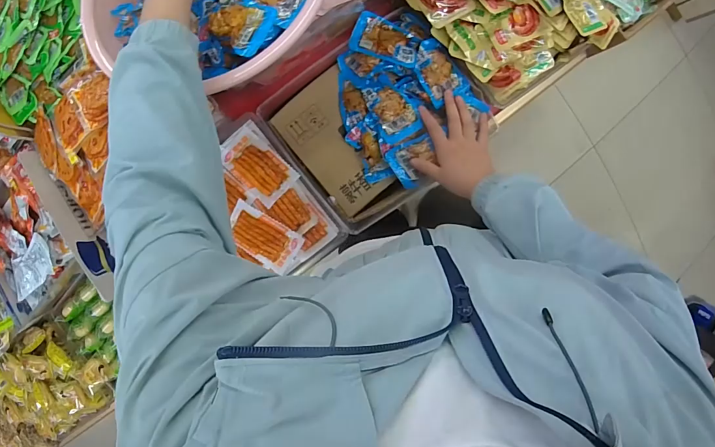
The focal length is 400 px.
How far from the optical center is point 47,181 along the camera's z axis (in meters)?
0.510

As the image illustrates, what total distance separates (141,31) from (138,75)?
0.187 feet

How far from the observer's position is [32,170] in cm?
49.4

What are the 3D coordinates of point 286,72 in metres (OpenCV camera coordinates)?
(-0.109, -0.242, 0.606)

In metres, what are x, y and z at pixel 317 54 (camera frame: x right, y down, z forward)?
(-0.061, -0.274, 0.611)

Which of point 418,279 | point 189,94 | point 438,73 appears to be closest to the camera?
point 418,279

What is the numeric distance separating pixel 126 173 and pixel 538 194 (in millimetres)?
456

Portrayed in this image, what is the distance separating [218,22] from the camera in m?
0.390

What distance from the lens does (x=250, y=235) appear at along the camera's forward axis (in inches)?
23.89

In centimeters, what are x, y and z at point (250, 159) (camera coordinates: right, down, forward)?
(-16.3, -9.9, 59.9)

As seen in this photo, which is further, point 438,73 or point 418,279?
point 438,73

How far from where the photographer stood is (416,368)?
223 millimetres

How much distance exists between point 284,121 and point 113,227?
0.403 m

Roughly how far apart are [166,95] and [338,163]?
1.217ft

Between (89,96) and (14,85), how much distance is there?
21.0cm

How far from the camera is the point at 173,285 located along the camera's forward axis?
0.768ft

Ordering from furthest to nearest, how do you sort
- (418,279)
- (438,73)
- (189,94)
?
(438,73), (189,94), (418,279)

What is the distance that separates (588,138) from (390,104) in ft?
3.772

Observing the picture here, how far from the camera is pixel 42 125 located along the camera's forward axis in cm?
47.3

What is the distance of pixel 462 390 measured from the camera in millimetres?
205

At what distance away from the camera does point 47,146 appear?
475mm
